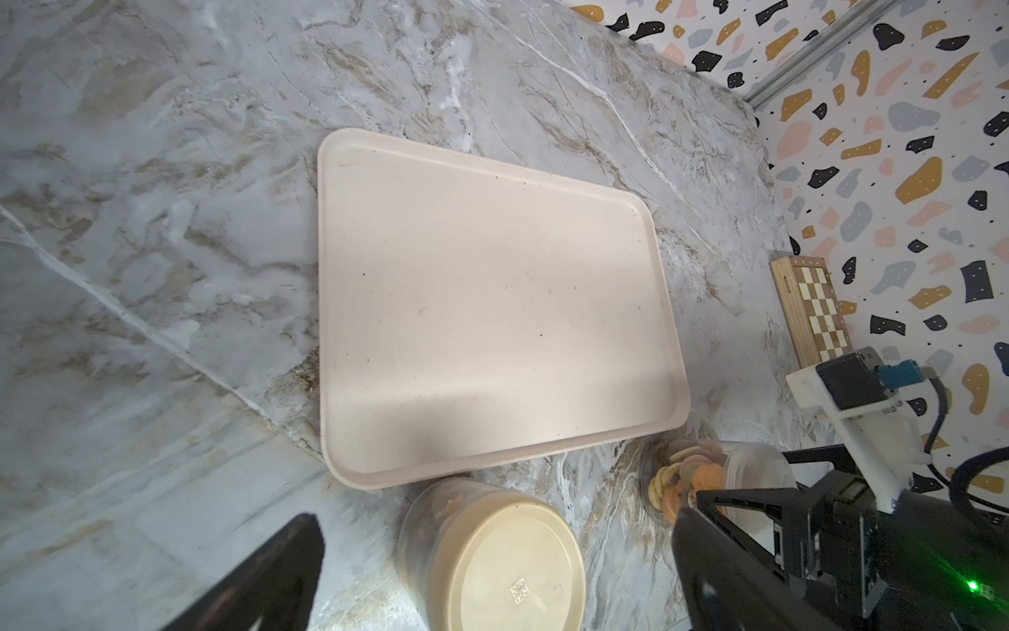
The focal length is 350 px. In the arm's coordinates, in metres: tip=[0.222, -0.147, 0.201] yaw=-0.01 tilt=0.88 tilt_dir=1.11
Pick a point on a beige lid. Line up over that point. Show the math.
Beige lid: at (506, 568)
Where the gripper would land: (378, 477)
Gap right in the picture ~ 0.045 m
Gap up in the picture ~ -0.033 m
Picture right, in the arm's axes = (cos(yaw), sin(yaw)) = (cos(-0.01), sin(-0.01)) = (1.000, -0.010)
Picture up, in the arm's axes = (-sin(yaw), cos(yaw)) = (0.010, 1.000)
Move = gap right * picture right + gap up * picture up = 0.045 * (1.000, -0.010) + (-0.033) * (0.010, 1.000) = (0.045, -0.033) m
Target = tip + move = (0.222, -0.147) + (0.045, -0.033) = (0.267, -0.180) m
Distance to move = sqrt(0.045**2 + (-0.033)**2) = 0.056 m
Lined up before moving (within 0.02 m)? 0.056 >= 0.02, so no
